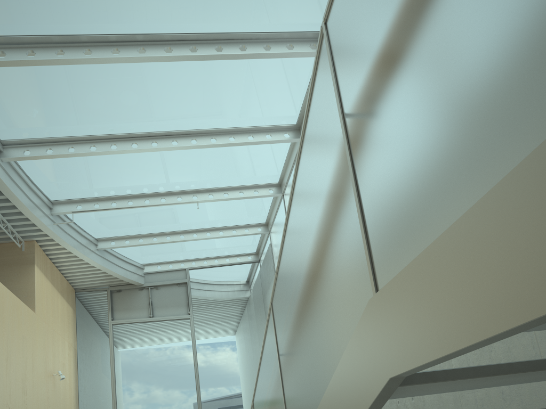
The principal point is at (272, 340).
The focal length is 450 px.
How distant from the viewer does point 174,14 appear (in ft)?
16.5

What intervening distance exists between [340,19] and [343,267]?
0.77m

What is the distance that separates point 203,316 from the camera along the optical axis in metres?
11.7

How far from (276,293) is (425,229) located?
1.74m

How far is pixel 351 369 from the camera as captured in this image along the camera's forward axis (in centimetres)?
154

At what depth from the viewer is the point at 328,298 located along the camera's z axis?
5.81 feet

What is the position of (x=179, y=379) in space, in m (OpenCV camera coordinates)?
(-2.29, 0.97, 11.16)

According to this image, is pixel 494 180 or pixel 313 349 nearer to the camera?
pixel 494 180

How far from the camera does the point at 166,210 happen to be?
9215 millimetres

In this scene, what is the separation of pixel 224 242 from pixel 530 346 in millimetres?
9218

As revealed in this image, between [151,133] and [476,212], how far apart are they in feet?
23.1

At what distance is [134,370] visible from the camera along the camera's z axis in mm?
11042

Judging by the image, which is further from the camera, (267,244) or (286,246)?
(267,244)

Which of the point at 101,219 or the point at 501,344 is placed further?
the point at 101,219

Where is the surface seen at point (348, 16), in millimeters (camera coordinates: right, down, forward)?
(226, -972, 1359)

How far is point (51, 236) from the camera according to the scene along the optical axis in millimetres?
8252

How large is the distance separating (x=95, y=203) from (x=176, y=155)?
6.38 ft

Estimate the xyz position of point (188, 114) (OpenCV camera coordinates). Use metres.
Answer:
(-1.24, -3.30, 6.63)

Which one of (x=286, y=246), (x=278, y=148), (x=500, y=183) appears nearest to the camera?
(x=500, y=183)

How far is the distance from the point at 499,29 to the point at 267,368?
8.67 feet

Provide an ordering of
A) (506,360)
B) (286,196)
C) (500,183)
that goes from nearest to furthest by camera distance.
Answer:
(500,183) → (506,360) → (286,196)

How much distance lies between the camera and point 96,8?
4801mm

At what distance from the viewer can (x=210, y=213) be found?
966 centimetres
